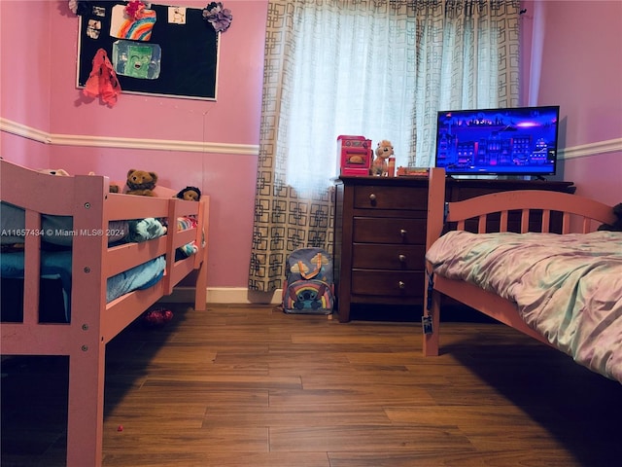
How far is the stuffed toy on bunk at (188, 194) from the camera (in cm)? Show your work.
Edges: (176, 194), (201, 197)
Actual size ≈ 13.9 cm
Apparent size = √((201 − 176)² + (197 − 194)²) = 25 px
Focal length ≈ 440 px
Distance from the camera = focal length × actual size ÷ apparent size = 440 × 13.9 ÷ 25 = 244.6 cm
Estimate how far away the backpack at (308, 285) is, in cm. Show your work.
Edges: (308, 247), (308, 313)
Actual size ≈ 37.7 cm
Apparent size = 313 − 247 = 66 px
Distance from the camera = focal length × actual size ÷ apparent size = 440 × 37.7 ÷ 66 = 251.3 cm
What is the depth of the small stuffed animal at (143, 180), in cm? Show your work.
Edges: (126, 180), (156, 185)
Actual size ≈ 16.2 cm
Apparent size = √((156 − 126)² + (185 − 180)²) = 30 px
Distance from the camera = focal length × actual size ÷ apparent size = 440 × 16.2 ÷ 30 = 237.6 cm
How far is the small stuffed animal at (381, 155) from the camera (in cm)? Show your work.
Edges: (388, 140), (374, 176)
Actual size ≈ 22.2 cm
Apparent size = √((388 − 374)² + (176 − 140)²) = 39 px
Distance from the camera = focal length × actual size ÷ apparent size = 440 × 22.2 ÷ 39 = 250.5 cm
